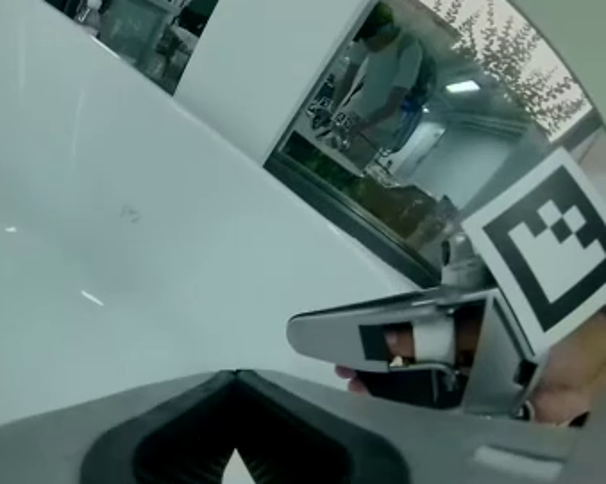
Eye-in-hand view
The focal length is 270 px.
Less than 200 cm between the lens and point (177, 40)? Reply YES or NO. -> YES.
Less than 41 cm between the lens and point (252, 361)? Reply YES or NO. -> NO.
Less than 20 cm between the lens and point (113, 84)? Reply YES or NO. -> NO.
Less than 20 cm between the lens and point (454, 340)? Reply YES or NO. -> YES.
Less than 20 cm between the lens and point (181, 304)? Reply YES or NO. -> NO.
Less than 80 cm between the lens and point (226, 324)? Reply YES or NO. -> YES.
